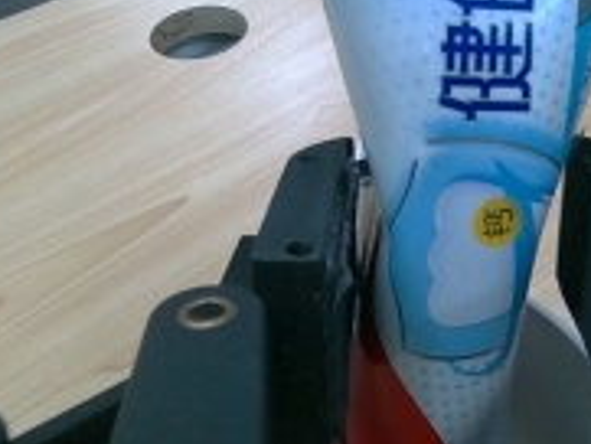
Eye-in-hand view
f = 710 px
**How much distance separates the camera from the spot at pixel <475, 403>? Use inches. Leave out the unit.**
3.6

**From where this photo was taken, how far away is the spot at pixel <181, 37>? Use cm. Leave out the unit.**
36.7

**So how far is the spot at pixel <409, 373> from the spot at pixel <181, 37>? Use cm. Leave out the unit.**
30.8

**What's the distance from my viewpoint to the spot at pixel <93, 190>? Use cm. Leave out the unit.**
29.5

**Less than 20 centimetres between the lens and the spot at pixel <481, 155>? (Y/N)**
Y

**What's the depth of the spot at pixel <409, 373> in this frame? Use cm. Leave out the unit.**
9.0

